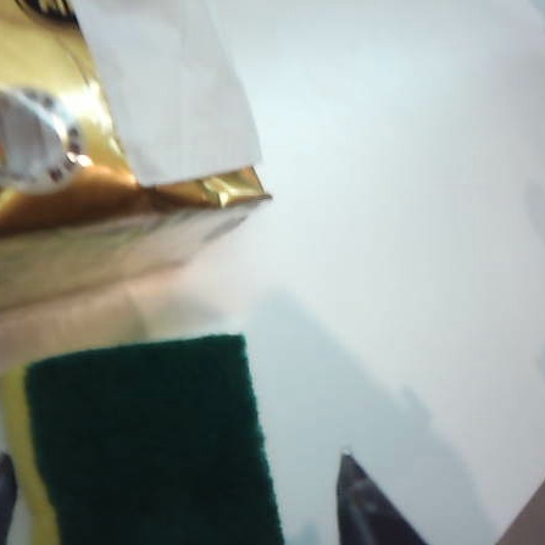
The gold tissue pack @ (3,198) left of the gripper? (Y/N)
Y
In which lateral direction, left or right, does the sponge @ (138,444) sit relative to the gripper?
Should be left.
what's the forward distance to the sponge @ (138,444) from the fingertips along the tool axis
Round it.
4 centimetres along the approach axis.
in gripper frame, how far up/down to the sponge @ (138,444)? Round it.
Move 4 centimetres down.
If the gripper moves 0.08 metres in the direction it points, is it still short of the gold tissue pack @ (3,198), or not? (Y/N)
N
